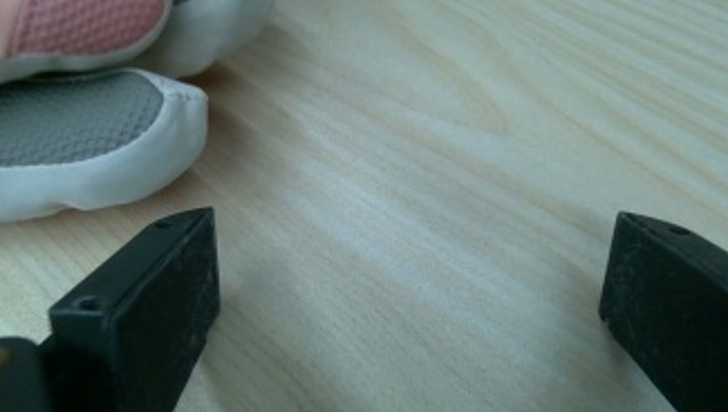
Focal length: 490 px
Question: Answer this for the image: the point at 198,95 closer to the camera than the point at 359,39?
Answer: Yes.

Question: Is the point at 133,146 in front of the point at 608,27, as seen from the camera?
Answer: Yes.

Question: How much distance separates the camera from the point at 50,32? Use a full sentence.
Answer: The camera is separated from the point at 50,32 by 3.5 inches.

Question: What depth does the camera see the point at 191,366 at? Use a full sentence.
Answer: The photo places the point at 191,366 at a depth of 3.1 inches.

